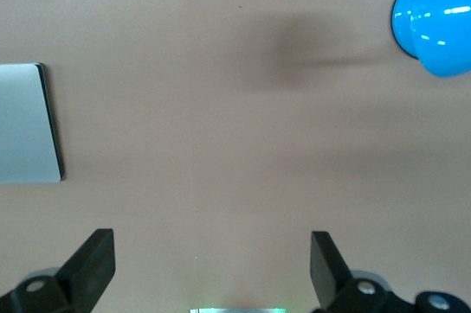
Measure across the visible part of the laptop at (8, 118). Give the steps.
True size ≈ 21.2 cm
Edges: (7, 64), (10, 183)
Apparent size = √((10 - 7)² + (183 - 64)²) = 119 px
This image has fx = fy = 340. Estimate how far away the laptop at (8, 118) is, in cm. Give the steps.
Depth = focal length · true size / apparent size = 340 · 21.2 / 119 = 60.6 cm
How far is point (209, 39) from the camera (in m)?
0.538
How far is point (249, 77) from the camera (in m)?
0.553
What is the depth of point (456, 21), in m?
0.293
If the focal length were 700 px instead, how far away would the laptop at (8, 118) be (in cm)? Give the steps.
Depth = focal length · true size / apparent size = 700 · 21.2 / 119 = 124.7 cm
